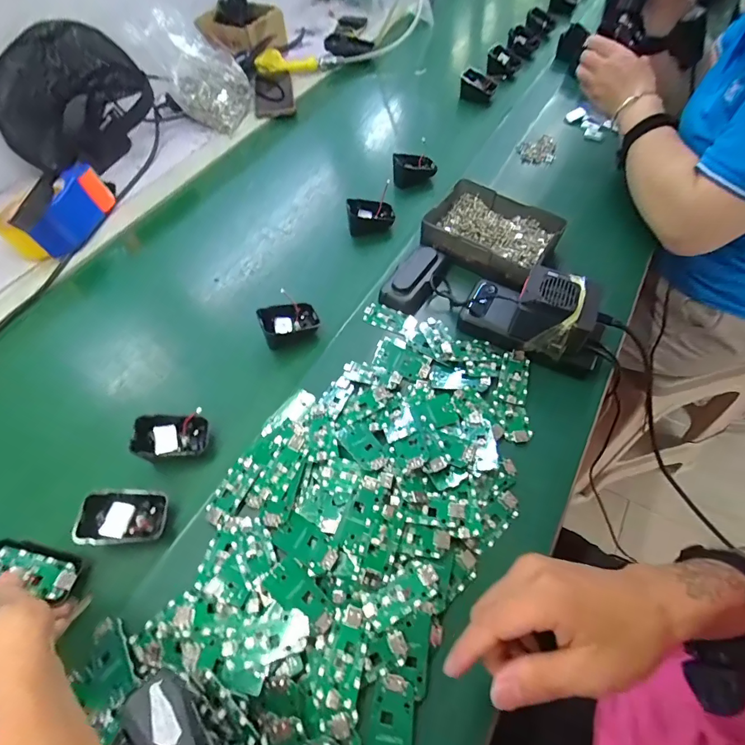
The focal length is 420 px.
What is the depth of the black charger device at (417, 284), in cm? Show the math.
Edge pixels: (435, 249), (389, 308)
Physical size ≈ 9.4 cm
Size in pixels = √((435 − 389)² + (308 − 249)²) = 75 px
Depth = focal length × physical size / size in pixels = 420 × 9.4 / 75 = 52.6 cm
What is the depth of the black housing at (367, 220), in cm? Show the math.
Edge pixels: (347, 218), (395, 218)
Physical size ≈ 6.9 cm
Size in pixels = 395 − 347 = 48 px
Depth = focal length × physical size / size in pixels = 420 × 6.9 / 48 = 60.4 cm
